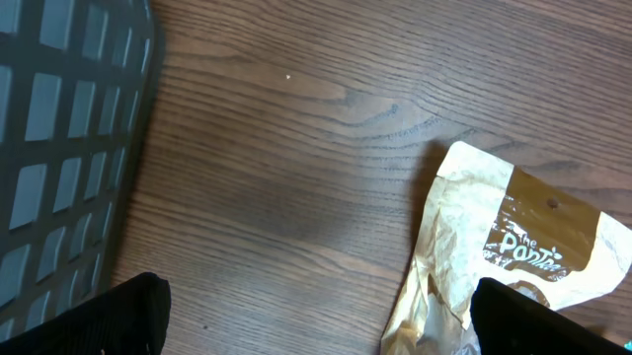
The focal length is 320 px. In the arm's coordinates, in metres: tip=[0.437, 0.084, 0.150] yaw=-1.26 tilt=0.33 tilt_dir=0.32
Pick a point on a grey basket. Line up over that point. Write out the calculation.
Grey basket: pixel (77, 43)
Where the gripper would land: (316, 196)
Error right in the image: about -0.098 m
Error up in the image: about 0.083 m
Image right, in the arm's axes = (cos(yaw), sin(yaw)) = (cos(-1.26), sin(-1.26)) = (0.306, -0.952)
Image up, in the arm's axes = (-sin(yaw), cos(yaw)) = (0.952, 0.306)
Move = error right * image right + error up * image up = -0.098 * (0.306, -0.952) + 0.083 * (0.952, 0.306) = (0.049, 0.119) m
Target = tip + move = (0.437, 0.084) + (0.049, 0.119) = (0.486, 0.203) m
Distance to move = sqrt(0.049^2 + 0.119^2) = 0.129 m
Lined up to begin with (within 0.02 m)? 0.129 >= 0.02, so no
